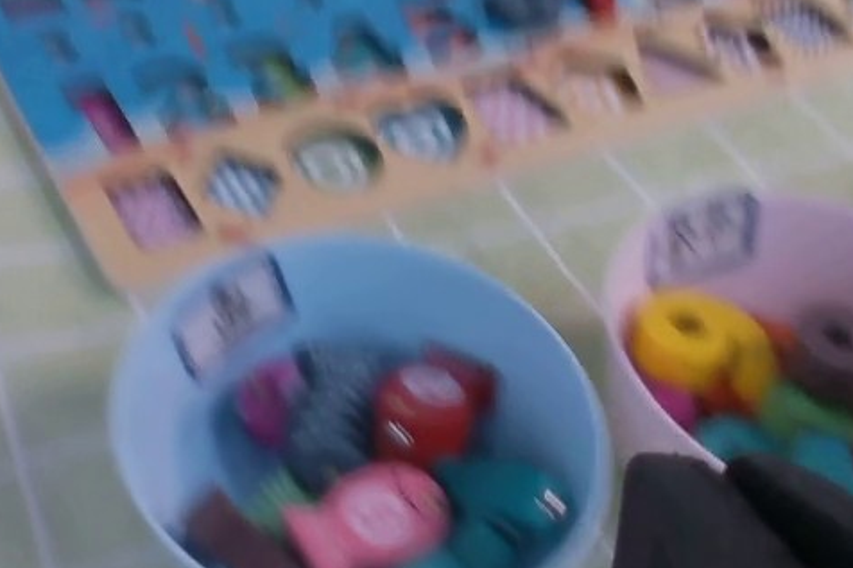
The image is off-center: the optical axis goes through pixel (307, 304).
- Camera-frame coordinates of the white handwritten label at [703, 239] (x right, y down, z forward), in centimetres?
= (12.4, -2.0, 34.3)
